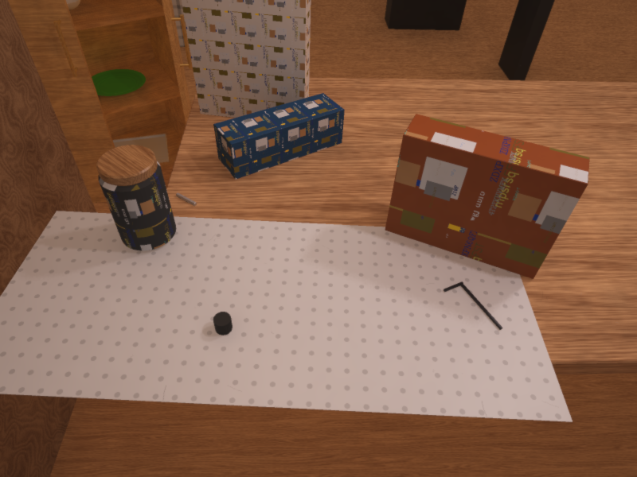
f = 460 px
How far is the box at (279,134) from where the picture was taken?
roughly 75.2 cm
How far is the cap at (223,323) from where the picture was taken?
roughly 53.8 cm
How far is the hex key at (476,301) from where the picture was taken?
roughly 59.4 cm
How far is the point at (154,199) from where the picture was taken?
roughly 58.8 cm
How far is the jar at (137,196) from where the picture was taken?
roughly 56.9 cm
